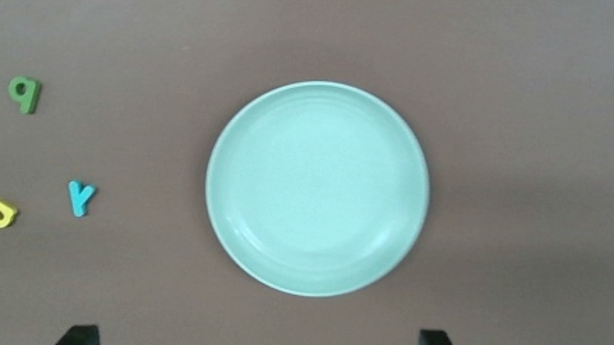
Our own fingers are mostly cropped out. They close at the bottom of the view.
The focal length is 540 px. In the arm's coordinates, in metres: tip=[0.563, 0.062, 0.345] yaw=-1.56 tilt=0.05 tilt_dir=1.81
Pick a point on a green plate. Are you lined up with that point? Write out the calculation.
Green plate: at (318, 186)
Spot straight below the gripper: (301, 162)
Error right in the picture ≈ 0.017 m
Error up in the picture ≈ -0.023 m
Picture right, in the arm's axes = (cos(yaw), sin(yaw)) = (cos(-1.56), sin(-1.56)) = (0.011, -1.000)
Picture up, in the arm's axes = (-sin(yaw), cos(yaw)) = (1.000, 0.011)
Move = error right × picture right + error up × picture up = 0.017 × (0.011, -1.000) + (-0.023) × (1.000, 0.011) = (-0.023, -0.017) m
Target = tip + move = (0.563, 0.062) + (-0.023, -0.017) = (0.540, 0.045) m
Length of the move = √((-0.023)² + (-0.017)²) = 0.029 m
Lined up (within 0.02 m)? 0.029 ≥ 0.02, so no
